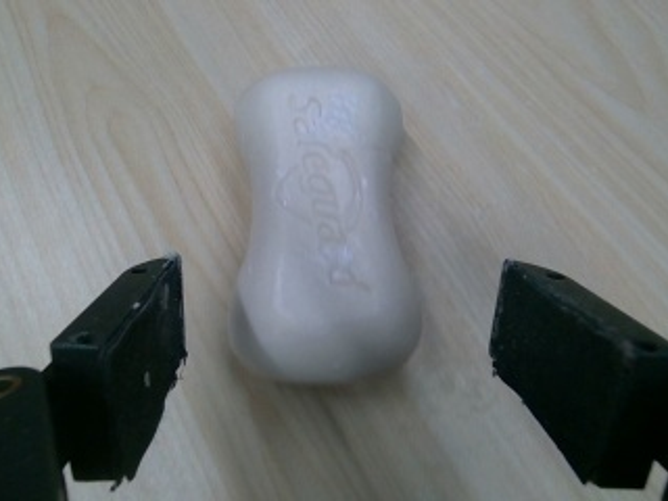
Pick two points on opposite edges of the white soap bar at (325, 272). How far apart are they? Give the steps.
Real span ≈ 8.7 cm
Opposite edges: (325, 69), (325, 383)
Span in pixels = 383 - 69 = 314 px
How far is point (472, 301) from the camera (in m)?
0.143
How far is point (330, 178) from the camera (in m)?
0.120
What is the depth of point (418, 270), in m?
0.145
